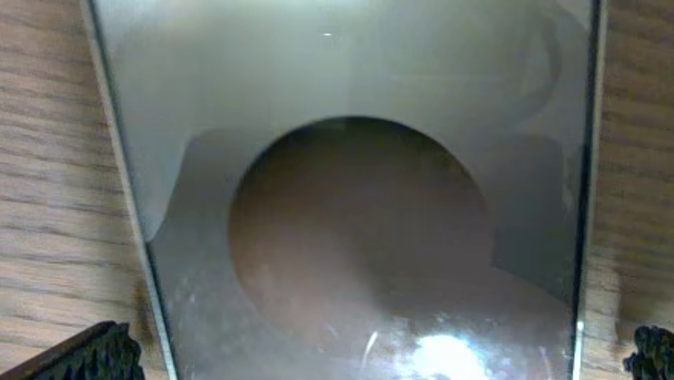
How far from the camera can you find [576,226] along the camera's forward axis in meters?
0.079

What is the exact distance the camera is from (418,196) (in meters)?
0.082

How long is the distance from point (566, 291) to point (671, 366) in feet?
0.065

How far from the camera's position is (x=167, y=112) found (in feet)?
0.266

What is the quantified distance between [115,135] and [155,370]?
5.3 cm

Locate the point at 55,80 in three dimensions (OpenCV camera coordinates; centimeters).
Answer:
(-4.8, -1.9, 9.1)

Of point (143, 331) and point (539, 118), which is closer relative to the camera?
point (539, 118)

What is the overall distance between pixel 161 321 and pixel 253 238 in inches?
0.99

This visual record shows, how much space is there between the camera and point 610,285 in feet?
0.300

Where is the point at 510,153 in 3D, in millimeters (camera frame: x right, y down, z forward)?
(28, -6, 77)

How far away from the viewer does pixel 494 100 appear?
7.4cm

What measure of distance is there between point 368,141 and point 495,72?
0.074ft

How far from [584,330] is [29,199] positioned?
10.9cm

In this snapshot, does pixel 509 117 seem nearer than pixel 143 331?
Yes

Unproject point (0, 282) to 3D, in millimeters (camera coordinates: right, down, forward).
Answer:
(-66, 18, 106)

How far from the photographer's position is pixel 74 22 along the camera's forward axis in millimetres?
87

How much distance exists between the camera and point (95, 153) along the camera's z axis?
0.094 meters

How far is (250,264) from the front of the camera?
90mm

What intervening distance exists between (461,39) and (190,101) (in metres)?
0.043

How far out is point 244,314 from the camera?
94 millimetres
